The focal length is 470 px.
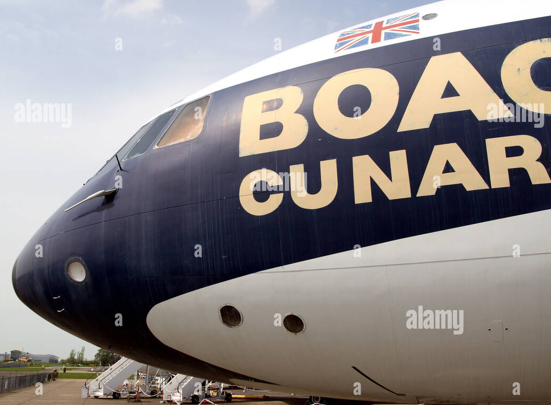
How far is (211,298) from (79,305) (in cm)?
212

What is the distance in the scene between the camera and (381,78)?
5.23 m

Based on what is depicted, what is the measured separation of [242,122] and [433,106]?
2.28 m

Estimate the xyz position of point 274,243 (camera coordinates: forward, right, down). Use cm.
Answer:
(518, -1, 45)

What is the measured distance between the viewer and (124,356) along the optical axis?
6.62 meters

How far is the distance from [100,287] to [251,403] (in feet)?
71.7

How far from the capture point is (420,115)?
4.87 metres

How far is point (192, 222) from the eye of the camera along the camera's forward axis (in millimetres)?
5649

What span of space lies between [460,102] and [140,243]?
4031 millimetres

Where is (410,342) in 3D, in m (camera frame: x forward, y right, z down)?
(4.67, 1.35, 1.40)

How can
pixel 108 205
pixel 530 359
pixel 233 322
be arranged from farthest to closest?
pixel 108 205, pixel 233 322, pixel 530 359

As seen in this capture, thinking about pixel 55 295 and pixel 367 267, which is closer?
pixel 367 267

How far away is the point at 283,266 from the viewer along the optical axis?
5094 mm

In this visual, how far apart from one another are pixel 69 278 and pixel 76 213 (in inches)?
37.0

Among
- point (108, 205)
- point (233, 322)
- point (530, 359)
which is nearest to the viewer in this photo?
point (530, 359)

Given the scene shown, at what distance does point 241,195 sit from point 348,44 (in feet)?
7.54

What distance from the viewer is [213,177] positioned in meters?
5.71

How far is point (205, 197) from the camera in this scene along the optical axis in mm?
5670

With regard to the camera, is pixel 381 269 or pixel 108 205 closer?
pixel 381 269

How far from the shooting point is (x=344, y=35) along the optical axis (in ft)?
19.8

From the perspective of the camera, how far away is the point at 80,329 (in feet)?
21.6

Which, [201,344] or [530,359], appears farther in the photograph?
[201,344]

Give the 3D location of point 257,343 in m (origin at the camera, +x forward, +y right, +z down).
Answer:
(5.36, -0.20, 1.62)
